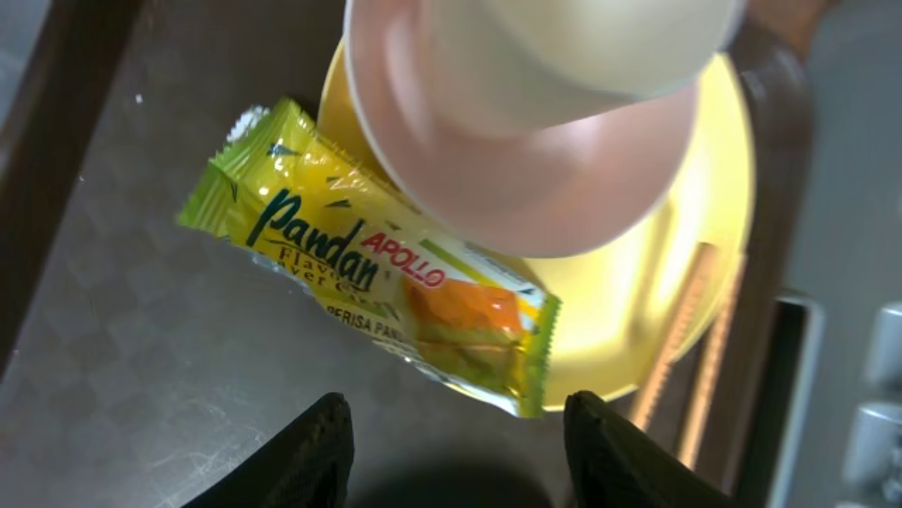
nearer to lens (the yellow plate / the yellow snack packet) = yellow snack packet
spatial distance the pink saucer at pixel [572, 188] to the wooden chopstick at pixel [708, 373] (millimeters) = 126
